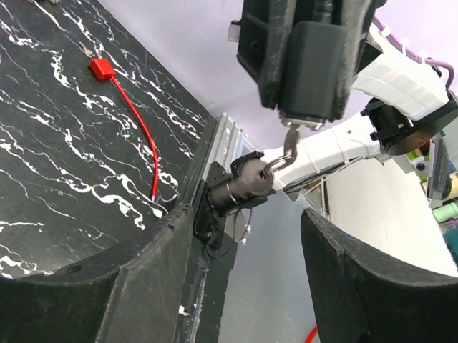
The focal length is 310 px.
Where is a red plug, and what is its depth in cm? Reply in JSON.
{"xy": [100, 66], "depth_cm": 52.5}
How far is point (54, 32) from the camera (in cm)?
50.2
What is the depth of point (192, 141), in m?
0.675
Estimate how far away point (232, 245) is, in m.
0.625
